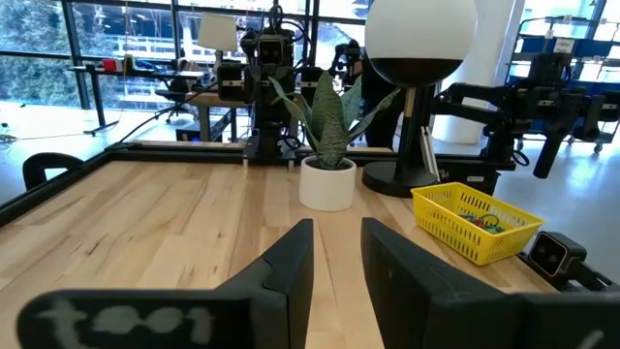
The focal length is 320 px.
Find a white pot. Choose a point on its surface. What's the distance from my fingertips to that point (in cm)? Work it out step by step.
Where the fingertips would meet: at (341, 232), depth ≈ 11.0 cm
White pot: at (325, 185), depth ≈ 53.7 cm
Ahead = object depth - fingertip depth = 53.7 - 11.0 = 42.7 cm
Right of the fingertips ≈ 1.3 cm
Down from the fingertips ≈ -0.6 cm
Total distance = √(ahead² + right² + down²) = √(42.7² + 1.3² + (-0.6)²) = 42.7 cm
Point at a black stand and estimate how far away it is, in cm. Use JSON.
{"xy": [390, 178], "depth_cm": 64.5}
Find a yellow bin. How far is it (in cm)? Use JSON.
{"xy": [449, 200], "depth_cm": 54.3}
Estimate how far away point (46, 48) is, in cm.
357.6
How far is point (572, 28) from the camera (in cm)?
364.2
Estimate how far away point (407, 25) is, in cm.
52.5
